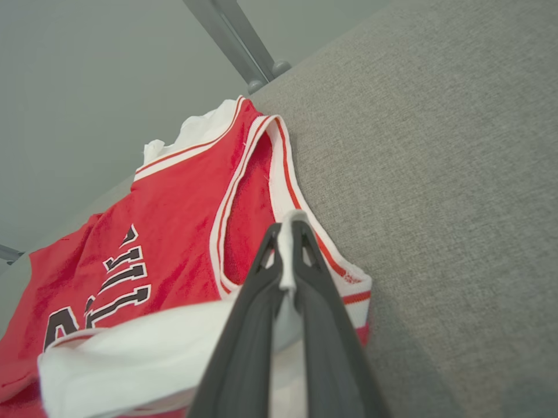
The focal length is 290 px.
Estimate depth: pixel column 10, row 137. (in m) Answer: That's 0.633m.
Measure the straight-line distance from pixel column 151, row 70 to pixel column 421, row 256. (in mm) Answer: About 620mm, straight-line.
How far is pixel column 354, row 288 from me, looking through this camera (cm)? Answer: Roughly 12.8cm.
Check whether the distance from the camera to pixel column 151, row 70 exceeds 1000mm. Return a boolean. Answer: False
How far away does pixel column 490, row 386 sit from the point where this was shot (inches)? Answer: Estimated at 3.9in.
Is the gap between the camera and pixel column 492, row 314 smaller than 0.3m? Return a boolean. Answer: True
